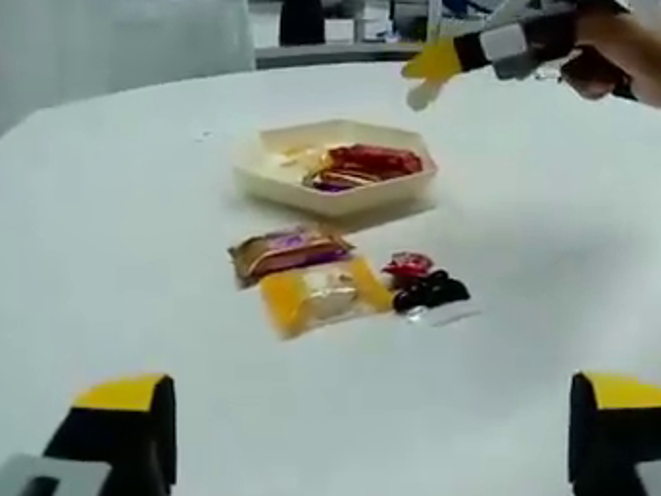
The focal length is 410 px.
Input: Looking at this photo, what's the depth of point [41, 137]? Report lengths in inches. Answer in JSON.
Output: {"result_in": 25}
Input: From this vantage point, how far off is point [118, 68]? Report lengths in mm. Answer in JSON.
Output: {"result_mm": 991}
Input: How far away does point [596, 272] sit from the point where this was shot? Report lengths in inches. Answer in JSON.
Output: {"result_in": 11}
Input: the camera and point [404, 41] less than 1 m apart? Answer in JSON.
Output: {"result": false}
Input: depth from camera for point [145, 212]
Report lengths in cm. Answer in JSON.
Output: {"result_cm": 38}
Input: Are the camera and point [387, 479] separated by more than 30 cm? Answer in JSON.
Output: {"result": false}
